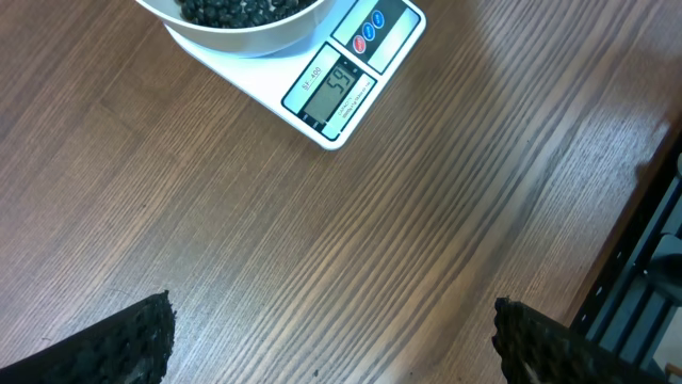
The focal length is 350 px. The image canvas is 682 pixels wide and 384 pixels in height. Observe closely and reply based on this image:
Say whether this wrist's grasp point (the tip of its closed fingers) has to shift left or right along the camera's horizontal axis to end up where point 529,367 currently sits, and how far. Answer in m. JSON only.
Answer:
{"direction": "right", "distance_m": 0.046}

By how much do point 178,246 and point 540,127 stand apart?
13.30 inches

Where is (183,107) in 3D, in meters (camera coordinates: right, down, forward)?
(-0.137, -0.074, 0.296)

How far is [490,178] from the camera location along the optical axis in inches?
12.21

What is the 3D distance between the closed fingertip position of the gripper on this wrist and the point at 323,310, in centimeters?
20.6

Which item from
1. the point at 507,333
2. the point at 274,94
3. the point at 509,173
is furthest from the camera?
the point at 509,173

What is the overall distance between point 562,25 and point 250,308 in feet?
1.271

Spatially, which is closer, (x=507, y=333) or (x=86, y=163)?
(x=507, y=333)

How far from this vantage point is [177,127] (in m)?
0.295

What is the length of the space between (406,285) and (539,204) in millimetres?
142

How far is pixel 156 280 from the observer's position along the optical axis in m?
0.283

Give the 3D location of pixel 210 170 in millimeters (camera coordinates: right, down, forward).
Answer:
(-112, -20, 293)

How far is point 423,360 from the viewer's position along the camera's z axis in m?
0.292

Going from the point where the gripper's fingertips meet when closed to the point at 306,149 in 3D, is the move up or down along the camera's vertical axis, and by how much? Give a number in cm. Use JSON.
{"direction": "up", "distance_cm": 7.1}

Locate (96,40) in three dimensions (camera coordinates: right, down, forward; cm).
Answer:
(-21.3, -13.3, 29.7)

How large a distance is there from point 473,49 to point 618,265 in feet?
0.765

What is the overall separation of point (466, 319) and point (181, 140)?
28.9 cm

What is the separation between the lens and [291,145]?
0.984 feet

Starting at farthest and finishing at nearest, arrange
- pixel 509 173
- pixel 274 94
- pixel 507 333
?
pixel 509 173 > pixel 274 94 > pixel 507 333

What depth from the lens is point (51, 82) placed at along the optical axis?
291 millimetres

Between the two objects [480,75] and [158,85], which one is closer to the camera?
[158,85]

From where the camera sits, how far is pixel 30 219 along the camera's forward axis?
280 mm

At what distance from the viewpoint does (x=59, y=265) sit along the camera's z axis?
0.278 m

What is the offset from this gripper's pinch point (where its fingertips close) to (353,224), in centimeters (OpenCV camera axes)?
(1.0, -0.7, 20.2)

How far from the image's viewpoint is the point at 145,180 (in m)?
0.289

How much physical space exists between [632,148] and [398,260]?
248 mm
